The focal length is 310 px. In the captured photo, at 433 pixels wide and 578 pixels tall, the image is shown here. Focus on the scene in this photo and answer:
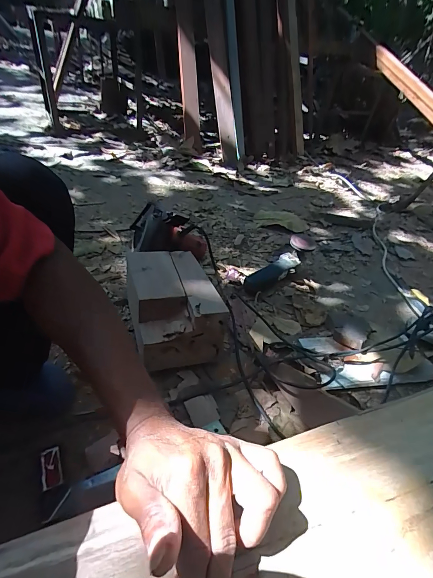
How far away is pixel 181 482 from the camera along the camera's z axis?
0.202 metres

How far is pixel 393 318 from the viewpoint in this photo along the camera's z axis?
94.9 centimetres

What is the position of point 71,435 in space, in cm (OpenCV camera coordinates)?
(-25.6, 25.6, 55.3)

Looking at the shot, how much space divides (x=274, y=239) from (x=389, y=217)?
703 millimetres

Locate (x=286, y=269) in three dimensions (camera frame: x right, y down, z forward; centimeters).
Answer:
(22.0, -6.2, 98.7)

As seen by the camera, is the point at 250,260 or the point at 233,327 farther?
the point at 250,260

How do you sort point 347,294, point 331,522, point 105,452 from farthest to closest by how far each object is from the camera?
point 347,294 > point 105,452 > point 331,522

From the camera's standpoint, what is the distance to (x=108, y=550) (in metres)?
0.208

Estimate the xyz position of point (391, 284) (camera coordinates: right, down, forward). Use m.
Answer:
(0.602, -0.015, 1.083)

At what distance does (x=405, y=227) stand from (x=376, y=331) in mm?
847

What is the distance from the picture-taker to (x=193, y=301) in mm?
651

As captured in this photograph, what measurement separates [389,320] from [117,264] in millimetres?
843

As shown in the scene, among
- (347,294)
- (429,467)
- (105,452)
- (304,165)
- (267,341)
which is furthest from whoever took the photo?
(304,165)

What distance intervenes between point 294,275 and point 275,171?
111.3 centimetres

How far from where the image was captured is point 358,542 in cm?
22.9

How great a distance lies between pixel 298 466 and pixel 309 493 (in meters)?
0.020

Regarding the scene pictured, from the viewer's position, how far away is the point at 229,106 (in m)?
1.662

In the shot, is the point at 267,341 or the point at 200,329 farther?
the point at 267,341

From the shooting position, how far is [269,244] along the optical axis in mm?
1181

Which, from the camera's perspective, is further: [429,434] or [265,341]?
[265,341]

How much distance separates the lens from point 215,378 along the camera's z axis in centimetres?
69.3

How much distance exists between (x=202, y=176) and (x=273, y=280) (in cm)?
98.6

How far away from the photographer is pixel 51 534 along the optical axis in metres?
0.211
